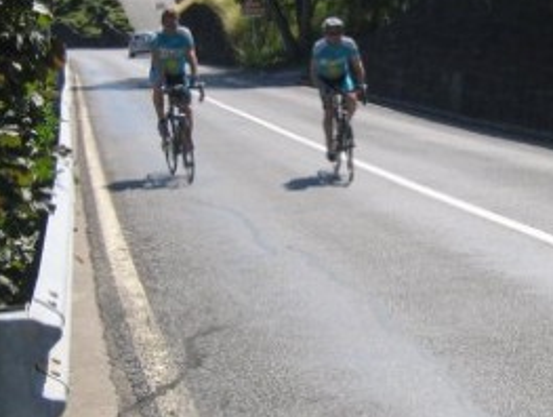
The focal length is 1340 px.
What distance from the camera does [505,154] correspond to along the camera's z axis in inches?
736

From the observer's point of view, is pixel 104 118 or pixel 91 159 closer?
pixel 91 159

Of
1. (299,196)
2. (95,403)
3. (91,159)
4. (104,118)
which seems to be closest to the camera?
(95,403)

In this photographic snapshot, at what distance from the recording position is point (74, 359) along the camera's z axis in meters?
7.60

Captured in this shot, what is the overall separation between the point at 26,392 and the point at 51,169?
3174mm

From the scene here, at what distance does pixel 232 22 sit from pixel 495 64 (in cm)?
4199

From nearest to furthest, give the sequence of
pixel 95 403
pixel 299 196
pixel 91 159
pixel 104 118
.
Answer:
pixel 95 403 < pixel 299 196 < pixel 91 159 < pixel 104 118

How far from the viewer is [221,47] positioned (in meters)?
66.7

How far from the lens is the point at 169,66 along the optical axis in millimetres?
16350

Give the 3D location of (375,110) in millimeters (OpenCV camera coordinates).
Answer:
(2261, -2236, 30554)

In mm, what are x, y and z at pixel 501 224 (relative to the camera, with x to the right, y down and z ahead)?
(1997, 140, 11869)

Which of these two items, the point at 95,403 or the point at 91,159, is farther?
the point at 91,159

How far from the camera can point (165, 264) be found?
10442 mm

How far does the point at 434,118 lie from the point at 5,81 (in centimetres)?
2216

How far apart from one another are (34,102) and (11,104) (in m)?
2.22

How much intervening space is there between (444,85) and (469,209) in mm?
16185

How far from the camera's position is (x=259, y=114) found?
2805 cm

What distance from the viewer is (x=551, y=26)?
21.9m

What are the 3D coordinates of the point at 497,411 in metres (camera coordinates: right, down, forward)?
(1.01, 0.93, 6.18)

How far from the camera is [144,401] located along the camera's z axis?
6.69 m

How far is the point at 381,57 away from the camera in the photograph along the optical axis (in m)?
35.3

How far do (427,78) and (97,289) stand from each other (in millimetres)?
21408
